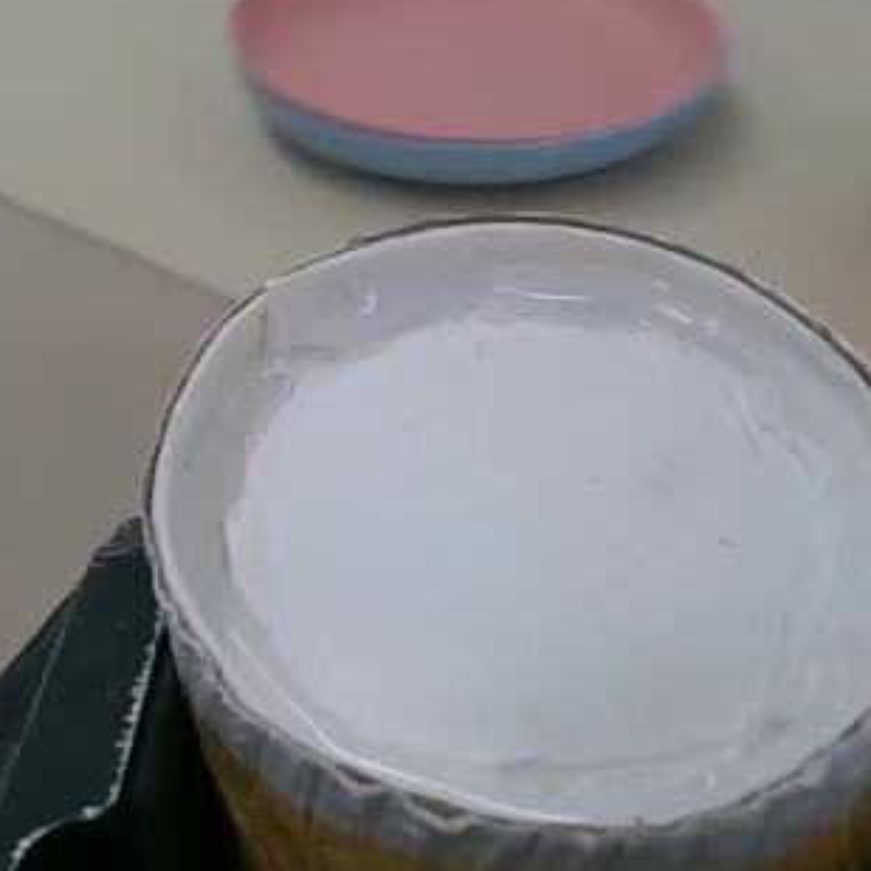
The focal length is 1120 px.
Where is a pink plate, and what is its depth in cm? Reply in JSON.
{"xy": [548, 38], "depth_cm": 47.1}
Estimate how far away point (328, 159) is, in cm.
42.2
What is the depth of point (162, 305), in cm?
35.2
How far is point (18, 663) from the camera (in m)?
0.07
